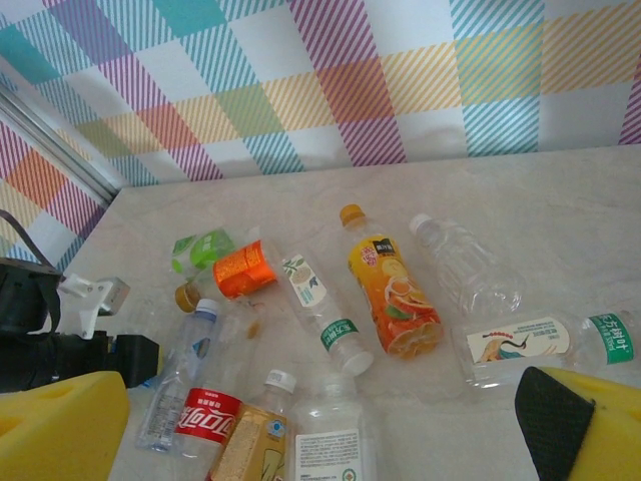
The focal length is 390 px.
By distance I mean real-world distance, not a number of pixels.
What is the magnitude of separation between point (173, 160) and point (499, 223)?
1.923ft

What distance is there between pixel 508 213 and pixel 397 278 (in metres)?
0.17

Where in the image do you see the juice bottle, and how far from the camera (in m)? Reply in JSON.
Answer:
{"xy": [394, 295], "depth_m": 0.396}

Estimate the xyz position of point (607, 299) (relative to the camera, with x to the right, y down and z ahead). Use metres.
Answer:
(0.281, 0.055, 0.376)

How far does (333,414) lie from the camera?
1.215ft

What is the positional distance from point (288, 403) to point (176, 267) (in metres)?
0.27

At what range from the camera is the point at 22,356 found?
1.220 feet

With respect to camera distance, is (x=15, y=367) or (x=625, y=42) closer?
(x=15, y=367)

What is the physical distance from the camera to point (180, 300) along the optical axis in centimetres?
53.7

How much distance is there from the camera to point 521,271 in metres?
0.42

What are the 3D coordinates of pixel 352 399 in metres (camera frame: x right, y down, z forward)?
(0.034, 0.148, 0.369)

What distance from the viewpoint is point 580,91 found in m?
0.45

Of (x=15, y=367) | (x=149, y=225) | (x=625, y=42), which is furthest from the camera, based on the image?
(x=149, y=225)

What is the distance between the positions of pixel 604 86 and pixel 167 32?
1.775 ft

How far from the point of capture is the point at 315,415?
0.38 m

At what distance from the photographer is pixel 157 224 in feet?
2.42

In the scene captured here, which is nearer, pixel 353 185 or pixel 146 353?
pixel 146 353

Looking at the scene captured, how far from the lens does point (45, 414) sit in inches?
2.73

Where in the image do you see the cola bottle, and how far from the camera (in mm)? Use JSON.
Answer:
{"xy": [204, 425], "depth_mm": 392}
